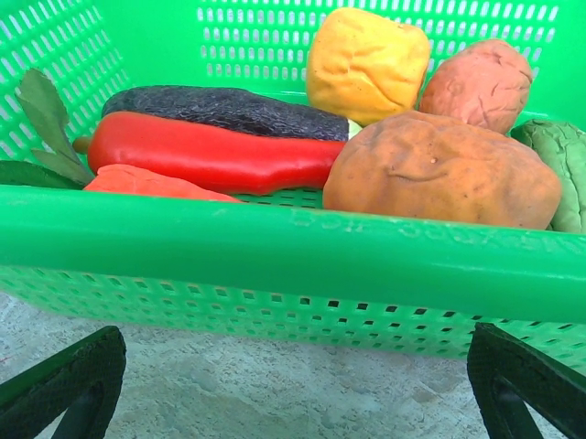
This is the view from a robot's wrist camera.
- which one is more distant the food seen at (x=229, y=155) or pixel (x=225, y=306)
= food seen at (x=229, y=155)
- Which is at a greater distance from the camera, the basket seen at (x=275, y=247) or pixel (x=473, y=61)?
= pixel (x=473, y=61)
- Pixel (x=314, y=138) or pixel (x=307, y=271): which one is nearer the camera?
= pixel (x=307, y=271)
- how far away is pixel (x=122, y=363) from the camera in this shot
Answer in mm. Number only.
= 96
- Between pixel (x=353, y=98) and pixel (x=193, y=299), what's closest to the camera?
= pixel (x=193, y=299)
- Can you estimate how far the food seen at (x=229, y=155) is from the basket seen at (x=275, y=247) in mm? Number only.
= 108
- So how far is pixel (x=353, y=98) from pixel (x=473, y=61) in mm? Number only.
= 70
